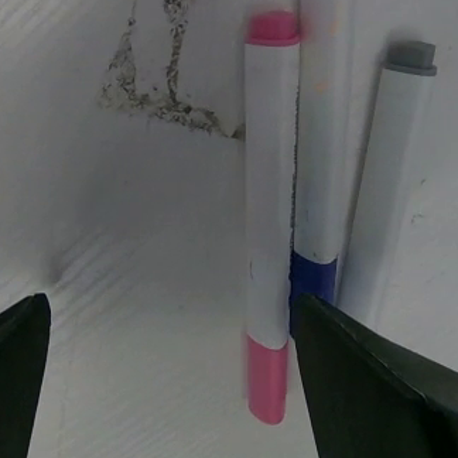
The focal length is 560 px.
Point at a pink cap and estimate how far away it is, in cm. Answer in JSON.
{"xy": [266, 361], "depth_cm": 17.4}
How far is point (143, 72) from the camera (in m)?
0.141
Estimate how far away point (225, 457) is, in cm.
19.3
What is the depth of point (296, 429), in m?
0.191
